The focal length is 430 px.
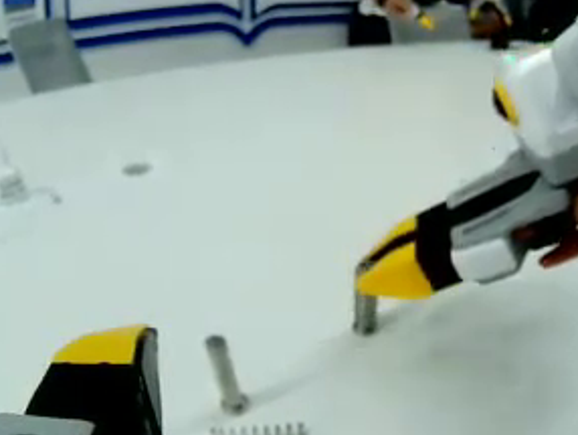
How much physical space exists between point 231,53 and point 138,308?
218.6cm

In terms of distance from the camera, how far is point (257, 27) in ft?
7.392

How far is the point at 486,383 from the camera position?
23.6 cm

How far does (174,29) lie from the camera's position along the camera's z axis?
2.044 metres

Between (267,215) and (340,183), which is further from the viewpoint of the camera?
(340,183)

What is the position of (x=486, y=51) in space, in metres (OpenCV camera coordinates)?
(0.667, -0.556, 1.270)

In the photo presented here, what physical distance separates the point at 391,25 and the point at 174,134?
3.589 feet

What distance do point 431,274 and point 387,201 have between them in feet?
0.760

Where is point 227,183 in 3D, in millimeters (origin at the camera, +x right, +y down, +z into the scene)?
(-72, -38, 494)

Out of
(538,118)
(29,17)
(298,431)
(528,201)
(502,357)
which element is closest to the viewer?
(538,118)

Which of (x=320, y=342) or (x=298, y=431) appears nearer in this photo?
(x=298, y=431)

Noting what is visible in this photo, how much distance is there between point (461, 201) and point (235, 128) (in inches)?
18.25

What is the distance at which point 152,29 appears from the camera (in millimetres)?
1988

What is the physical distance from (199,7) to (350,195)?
6.513 feet

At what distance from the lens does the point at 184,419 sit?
23.4cm

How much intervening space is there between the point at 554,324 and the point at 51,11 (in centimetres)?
223.0

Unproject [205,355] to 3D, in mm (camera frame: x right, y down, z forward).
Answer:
(-59, 94, 279)

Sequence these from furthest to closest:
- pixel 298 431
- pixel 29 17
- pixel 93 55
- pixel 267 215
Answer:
pixel 93 55
pixel 29 17
pixel 267 215
pixel 298 431

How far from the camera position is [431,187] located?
1.523ft

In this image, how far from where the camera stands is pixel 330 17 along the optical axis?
7.967 ft

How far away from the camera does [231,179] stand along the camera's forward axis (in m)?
0.501

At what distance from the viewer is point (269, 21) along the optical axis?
2.265 m

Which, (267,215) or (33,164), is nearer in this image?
(267,215)
